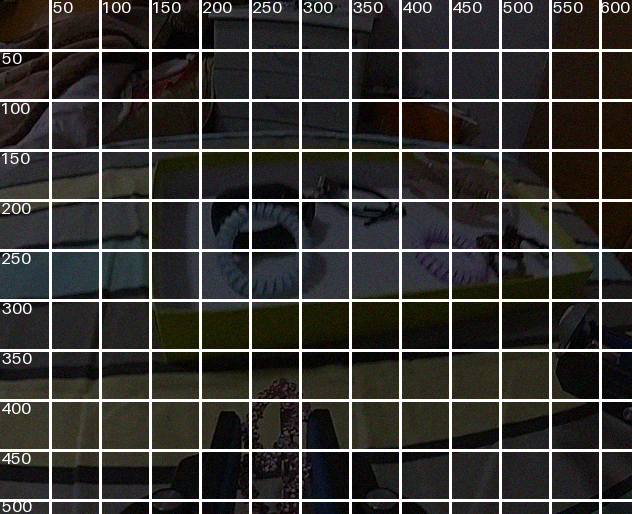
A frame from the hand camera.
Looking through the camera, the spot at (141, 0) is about 0.96 meters away.
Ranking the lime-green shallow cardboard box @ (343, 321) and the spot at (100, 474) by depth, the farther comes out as the lime-green shallow cardboard box @ (343, 321).
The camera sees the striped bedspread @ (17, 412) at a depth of 0.13 meters.
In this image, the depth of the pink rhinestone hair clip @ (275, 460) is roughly 0.11 meters.
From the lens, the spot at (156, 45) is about 0.91 meters away.
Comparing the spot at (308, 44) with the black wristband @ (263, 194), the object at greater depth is the spot at (308, 44).
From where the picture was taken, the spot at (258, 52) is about 0.92 meters away.
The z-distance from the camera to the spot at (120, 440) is 0.14 meters.
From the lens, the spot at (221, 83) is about 0.98 meters away.
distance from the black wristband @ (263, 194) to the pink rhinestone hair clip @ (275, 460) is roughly 0.18 meters
